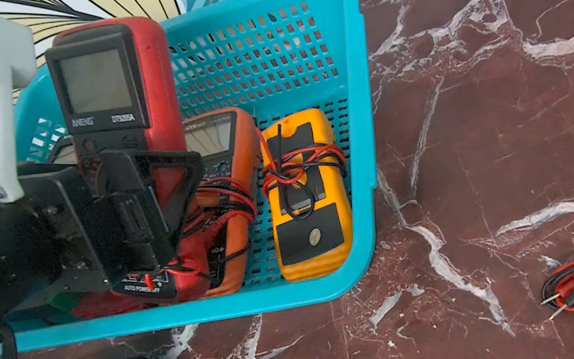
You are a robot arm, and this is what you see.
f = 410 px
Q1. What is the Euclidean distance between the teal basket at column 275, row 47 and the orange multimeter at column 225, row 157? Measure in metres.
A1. approx. 0.109 m

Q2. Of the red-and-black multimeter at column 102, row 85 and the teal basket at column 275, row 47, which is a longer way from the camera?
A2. the teal basket

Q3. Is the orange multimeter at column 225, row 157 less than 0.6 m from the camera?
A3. yep

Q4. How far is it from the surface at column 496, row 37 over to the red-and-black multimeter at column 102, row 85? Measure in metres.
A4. approx. 0.333 m

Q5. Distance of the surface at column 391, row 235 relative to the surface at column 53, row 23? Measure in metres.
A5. approx. 0.429 m

